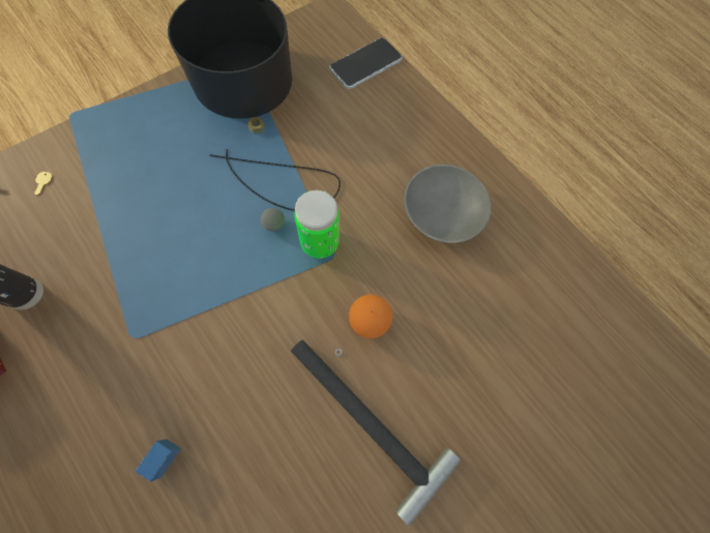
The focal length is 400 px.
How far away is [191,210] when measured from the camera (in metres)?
0.703

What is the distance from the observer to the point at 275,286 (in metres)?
0.667

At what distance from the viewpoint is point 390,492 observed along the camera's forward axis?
57.4 centimetres

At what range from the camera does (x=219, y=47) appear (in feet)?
2.692

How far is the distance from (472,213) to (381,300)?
24.7 cm

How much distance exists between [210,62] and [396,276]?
57.0 cm

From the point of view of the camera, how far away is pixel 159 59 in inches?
63.68

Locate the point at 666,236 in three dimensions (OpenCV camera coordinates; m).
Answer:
(1.156, -0.111, 1.451)

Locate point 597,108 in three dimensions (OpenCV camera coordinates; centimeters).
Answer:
(101.8, -66.3, 163.7)

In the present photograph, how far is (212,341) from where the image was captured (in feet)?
2.080

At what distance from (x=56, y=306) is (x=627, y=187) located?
178.9 centimetres

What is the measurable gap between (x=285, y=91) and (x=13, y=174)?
1.612 ft

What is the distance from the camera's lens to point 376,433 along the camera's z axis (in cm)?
57.6

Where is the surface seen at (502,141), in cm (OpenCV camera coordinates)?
(58.4, -49.4, 156.0)

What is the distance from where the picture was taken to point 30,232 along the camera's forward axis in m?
0.680

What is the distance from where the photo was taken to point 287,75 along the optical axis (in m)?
0.753
